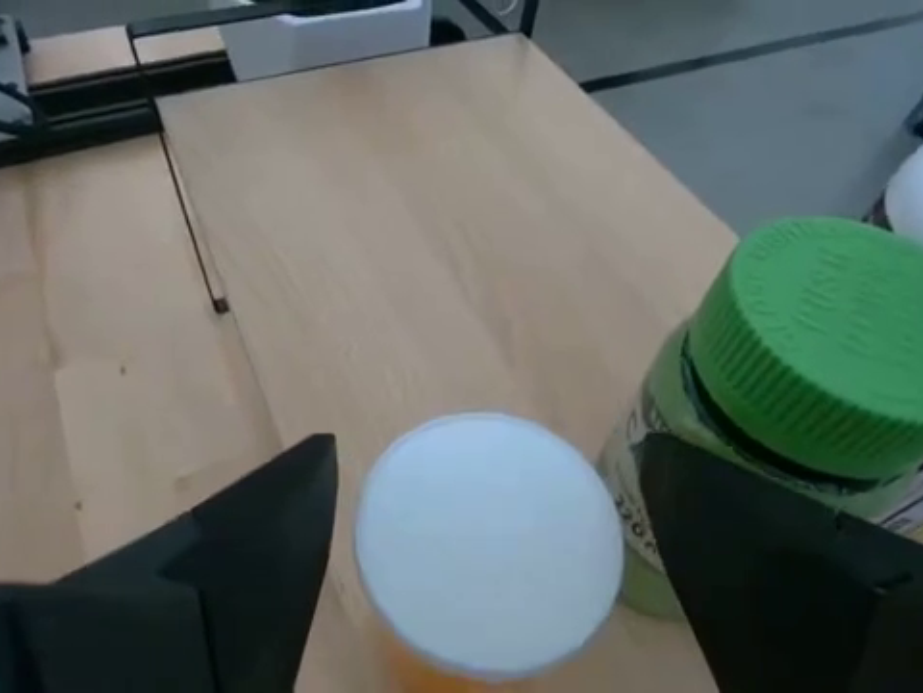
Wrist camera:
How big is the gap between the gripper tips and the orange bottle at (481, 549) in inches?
Roughly 0.6 inches.
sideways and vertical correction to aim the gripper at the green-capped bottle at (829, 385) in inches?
Correction is 1.9 inches right and 0.8 inches up.
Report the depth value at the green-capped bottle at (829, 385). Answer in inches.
3.5 inches, roughly.
